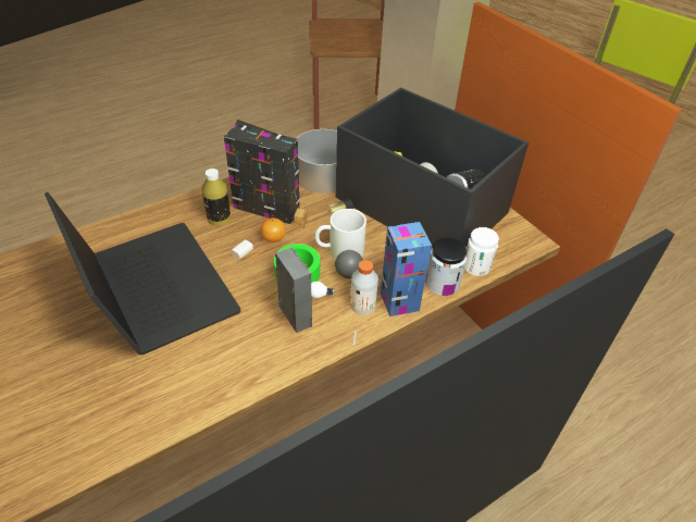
The surface at [495, 157] appears at a camera distance of 4.9 feet.
The 3D distance between the box at pixel [294, 289] and the jar at pixel [446, 266] comes to 1.1 feet.
The distance separating the surface at [495, 157] and the surface at [236, 357] is roughly 2.6 feet.
The distance from the camera to the box at pixel [294, 289] comes out to 3.8 feet.
